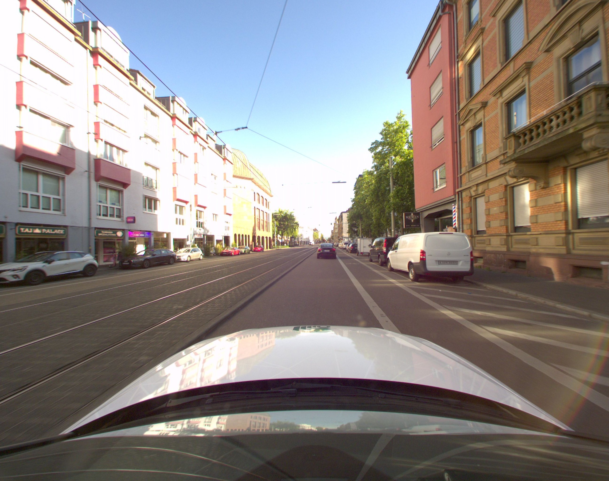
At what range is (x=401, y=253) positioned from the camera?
991 cm

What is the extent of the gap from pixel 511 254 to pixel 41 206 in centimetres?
2517

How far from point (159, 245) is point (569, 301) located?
32.2m

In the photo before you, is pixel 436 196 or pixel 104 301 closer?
pixel 104 301

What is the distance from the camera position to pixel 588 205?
7108 millimetres

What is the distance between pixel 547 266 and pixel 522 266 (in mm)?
1630

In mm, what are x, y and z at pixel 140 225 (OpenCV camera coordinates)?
(-15336, -1228, 20781)

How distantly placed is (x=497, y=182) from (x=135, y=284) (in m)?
16.2

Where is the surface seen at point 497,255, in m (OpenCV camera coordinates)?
(8.69, 0.73, 10.51)

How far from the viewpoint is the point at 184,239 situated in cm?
2749

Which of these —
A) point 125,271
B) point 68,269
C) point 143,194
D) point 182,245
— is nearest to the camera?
point 68,269

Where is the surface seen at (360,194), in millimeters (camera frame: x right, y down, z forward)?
(9299, -7968, 41294)

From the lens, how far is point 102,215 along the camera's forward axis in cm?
1746

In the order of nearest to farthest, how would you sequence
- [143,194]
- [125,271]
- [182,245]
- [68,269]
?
[68,269] → [125,271] → [143,194] → [182,245]

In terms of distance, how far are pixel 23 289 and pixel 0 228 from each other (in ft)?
16.2

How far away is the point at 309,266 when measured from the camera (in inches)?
593

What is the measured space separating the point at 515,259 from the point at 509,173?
3621 mm

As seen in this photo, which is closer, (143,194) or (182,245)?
(143,194)

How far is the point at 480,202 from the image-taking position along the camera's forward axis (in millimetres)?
12139

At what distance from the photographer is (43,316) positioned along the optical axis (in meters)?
4.86

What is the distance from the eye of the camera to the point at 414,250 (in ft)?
28.5

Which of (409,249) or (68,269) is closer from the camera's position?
(409,249)

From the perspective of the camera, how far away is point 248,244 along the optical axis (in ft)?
164
